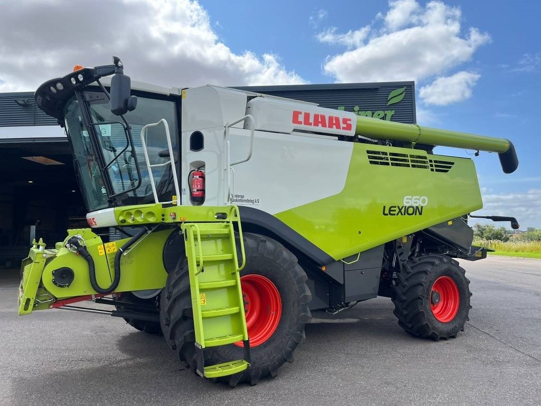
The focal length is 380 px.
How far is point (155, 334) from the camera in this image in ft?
17.1

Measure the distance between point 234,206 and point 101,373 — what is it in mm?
2094

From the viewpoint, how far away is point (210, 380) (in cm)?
348

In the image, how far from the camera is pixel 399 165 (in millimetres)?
5020

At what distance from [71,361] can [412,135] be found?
199 inches

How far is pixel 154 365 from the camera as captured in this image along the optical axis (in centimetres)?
397

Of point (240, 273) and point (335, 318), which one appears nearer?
point (240, 273)

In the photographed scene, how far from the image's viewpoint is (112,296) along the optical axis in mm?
4070

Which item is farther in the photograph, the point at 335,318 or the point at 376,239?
the point at 335,318

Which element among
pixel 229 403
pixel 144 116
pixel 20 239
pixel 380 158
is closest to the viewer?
pixel 229 403

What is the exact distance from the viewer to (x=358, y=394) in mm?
3240

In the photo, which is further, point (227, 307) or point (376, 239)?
point (376, 239)

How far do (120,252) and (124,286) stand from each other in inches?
12.9

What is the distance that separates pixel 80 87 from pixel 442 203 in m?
4.70

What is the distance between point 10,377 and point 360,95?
983 centimetres

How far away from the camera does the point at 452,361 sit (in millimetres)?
4082

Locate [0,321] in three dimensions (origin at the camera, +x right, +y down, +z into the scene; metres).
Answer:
(-4.43, 1.95, 6.29)

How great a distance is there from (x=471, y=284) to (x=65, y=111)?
10.8 metres

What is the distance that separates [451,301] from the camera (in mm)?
5176

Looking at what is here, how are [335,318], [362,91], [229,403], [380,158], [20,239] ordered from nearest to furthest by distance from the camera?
1. [229,403]
2. [380,158]
3. [335,318]
4. [362,91]
5. [20,239]

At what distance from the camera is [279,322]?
3598mm

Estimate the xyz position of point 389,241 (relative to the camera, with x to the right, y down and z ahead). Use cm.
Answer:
(157, 51, 506)

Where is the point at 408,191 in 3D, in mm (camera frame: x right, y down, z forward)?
(1798, -148, 5004)
